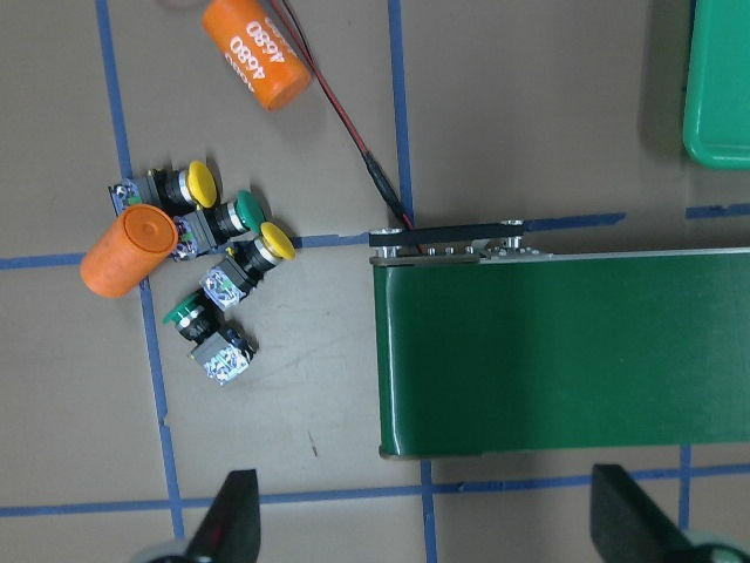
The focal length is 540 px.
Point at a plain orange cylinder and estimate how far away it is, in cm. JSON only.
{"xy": [142, 237], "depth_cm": 41.9}
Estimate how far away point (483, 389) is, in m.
0.418
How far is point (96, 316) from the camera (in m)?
0.491
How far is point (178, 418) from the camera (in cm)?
50.4
